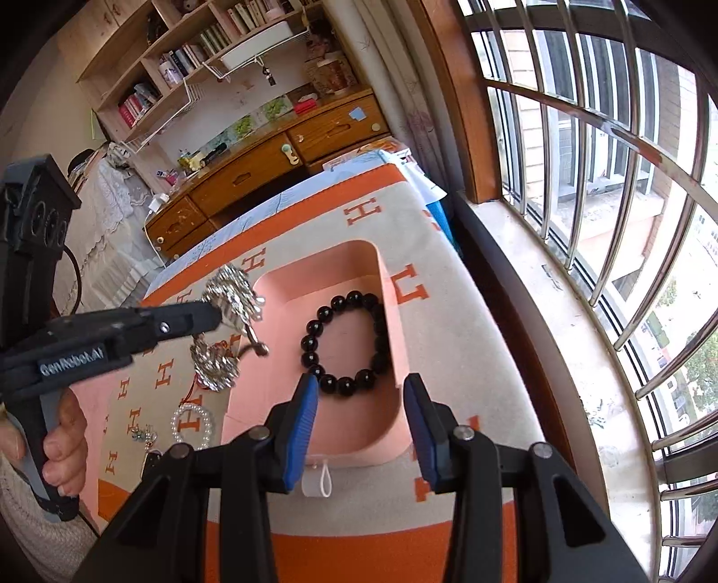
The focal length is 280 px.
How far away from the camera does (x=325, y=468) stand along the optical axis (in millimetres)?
148

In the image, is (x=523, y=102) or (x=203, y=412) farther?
(x=523, y=102)

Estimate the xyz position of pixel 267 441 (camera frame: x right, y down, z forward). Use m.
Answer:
(-0.027, 0.039, 0.071)

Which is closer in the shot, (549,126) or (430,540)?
(430,540)

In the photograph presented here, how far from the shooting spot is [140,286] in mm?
1093

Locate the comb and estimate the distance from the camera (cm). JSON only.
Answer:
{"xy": [231, 295], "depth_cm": 13.2}

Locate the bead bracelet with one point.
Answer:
(345,340)

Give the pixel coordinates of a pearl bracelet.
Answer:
[193, 424]

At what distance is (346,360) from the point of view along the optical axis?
0.218 m

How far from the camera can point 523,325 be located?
65.1 centimetres

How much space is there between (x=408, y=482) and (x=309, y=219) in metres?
0.354

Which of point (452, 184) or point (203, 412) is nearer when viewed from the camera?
point (203, 412)

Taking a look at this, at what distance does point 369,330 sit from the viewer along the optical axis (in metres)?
0.226

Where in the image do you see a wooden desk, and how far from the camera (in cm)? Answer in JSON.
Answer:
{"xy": [269, 157], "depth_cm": 86.4}

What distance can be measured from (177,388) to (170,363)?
0.062 meters

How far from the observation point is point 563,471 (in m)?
0.051

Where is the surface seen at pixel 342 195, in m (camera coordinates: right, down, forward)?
(-0.027, -0.172, 0.390)

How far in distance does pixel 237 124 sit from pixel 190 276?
1200mm

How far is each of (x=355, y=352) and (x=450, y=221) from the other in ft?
3.323

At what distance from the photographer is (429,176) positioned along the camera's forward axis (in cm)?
96.8

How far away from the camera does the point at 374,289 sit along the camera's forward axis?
25.2 centimetres
